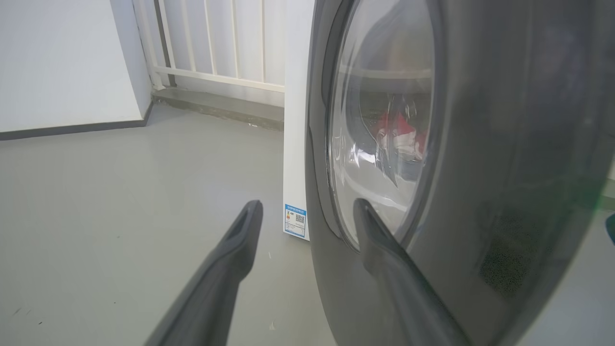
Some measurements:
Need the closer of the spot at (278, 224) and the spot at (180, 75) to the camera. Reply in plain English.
The spot at (278, 224) is nearer.
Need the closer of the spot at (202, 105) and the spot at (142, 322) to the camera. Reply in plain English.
The spot at (142, 322) is nearer.
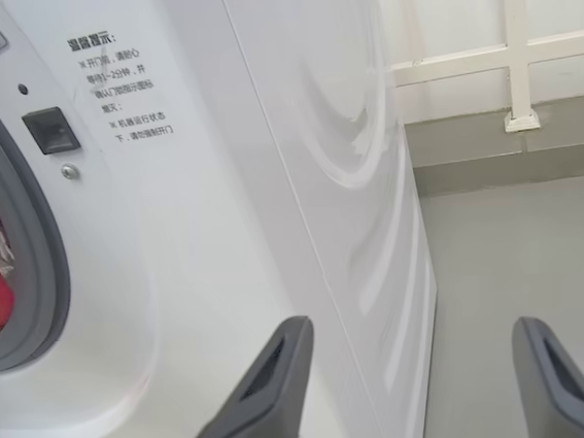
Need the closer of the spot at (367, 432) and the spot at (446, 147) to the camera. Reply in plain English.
The spot at (367, 432) is nearer.
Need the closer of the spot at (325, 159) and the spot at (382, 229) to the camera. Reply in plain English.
The spot at (325, 159) is nearer.
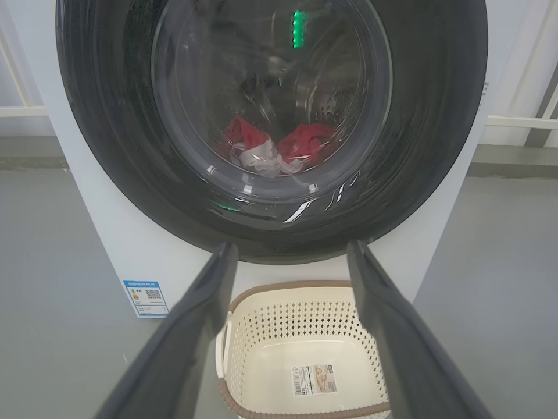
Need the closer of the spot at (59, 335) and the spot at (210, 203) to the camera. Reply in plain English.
The spot at (210, 203) is nearer.
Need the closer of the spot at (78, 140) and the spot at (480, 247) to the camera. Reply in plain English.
The spot at (78, 140) is nearer.
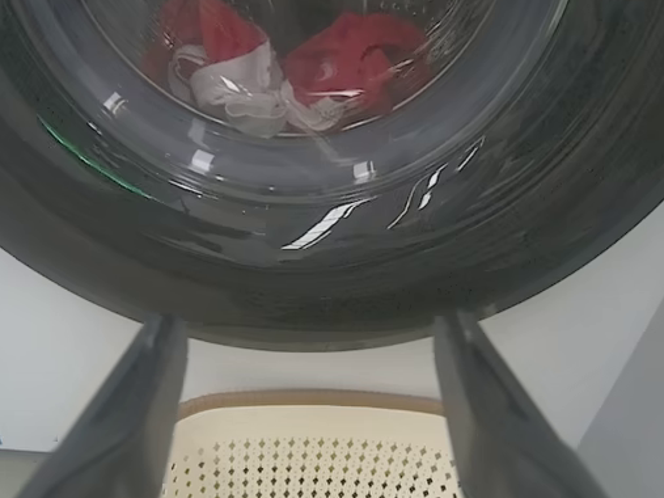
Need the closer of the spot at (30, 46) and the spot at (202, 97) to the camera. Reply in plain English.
The spot at (30, 46) is nearer.
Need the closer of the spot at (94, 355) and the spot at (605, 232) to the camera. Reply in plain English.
The spot at (605, 232) is nearer.
